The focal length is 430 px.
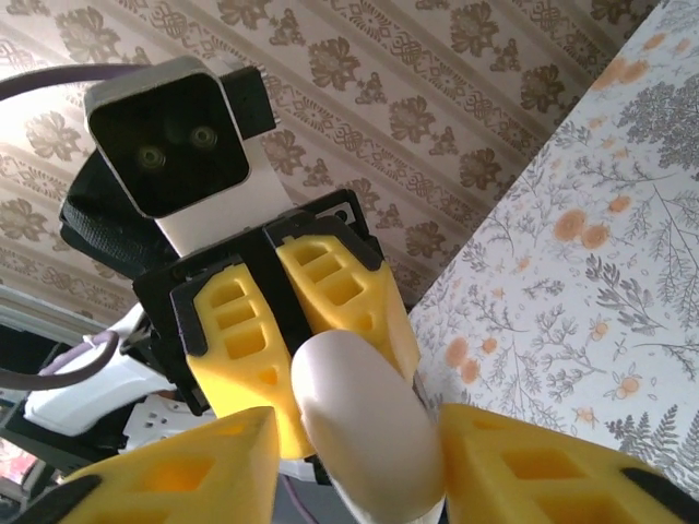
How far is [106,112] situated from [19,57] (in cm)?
57.0

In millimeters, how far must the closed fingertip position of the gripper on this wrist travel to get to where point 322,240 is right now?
66

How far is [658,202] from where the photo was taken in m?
0.39

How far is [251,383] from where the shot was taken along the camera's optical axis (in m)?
0.10

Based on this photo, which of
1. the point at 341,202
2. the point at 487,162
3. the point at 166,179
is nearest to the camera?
the point at 166,179

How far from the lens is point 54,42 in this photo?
523 millimetres

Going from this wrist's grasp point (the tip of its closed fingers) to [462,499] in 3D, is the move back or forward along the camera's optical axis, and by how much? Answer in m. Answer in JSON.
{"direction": "back", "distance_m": 0.019}

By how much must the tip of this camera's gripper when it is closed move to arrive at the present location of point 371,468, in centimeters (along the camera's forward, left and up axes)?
(-1.6, -0.2, -0.2)

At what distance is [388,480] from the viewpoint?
76mm

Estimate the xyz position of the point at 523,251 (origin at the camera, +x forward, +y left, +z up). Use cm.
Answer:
(52.1, -20.9, 1.2)

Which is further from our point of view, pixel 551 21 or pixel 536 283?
pixel 551 21

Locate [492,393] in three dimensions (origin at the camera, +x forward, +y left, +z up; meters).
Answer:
(0.462, -0.152, -0.143)

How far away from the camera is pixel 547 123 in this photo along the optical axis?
64.7 cm

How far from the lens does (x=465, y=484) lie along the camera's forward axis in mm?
72

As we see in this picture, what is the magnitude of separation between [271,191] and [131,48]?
0.50 m

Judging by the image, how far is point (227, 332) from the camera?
0.12 m

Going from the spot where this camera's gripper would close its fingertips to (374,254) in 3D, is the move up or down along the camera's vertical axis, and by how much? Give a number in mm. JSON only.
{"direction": "up", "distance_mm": 38}

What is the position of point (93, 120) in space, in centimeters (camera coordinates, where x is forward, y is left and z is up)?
(12.3, 7.6, 4.1)

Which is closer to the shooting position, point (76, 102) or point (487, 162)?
point (76, 102)

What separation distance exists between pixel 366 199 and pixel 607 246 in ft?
1.15

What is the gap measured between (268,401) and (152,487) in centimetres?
3.5

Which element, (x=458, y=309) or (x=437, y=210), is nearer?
(x=458, y=309)

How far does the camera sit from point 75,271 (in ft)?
2.17

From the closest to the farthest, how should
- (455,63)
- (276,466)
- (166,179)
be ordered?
(276,466) < (166,179) < (455,63)

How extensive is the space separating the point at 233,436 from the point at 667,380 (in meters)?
0.36

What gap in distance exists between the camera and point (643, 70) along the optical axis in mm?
486

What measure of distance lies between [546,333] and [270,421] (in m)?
0.41
